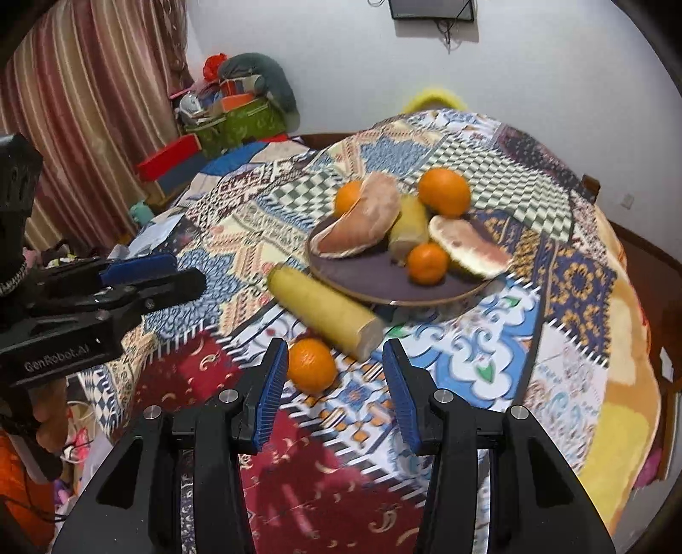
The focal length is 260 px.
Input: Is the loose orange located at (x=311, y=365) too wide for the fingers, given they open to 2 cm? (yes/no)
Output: Yes
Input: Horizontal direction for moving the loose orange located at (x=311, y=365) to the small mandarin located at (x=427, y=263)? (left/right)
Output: Right
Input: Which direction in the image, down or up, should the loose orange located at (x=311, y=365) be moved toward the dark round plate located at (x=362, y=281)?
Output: Up
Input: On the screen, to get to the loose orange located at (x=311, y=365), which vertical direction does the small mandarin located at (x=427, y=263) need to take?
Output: Down
